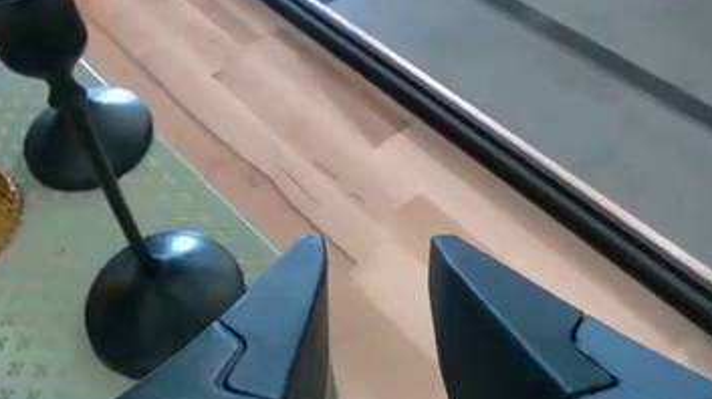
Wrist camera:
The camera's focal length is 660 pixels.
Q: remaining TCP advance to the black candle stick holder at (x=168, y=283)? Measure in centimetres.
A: roughly 13.4 centimetres
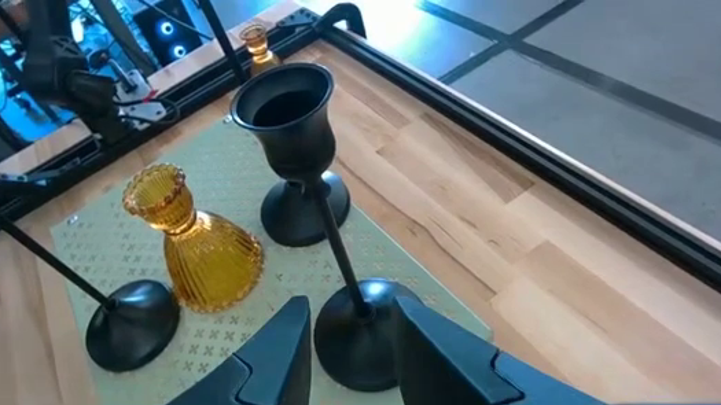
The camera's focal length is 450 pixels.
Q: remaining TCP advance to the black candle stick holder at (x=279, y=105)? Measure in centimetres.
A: roughly 5.1 centimetres
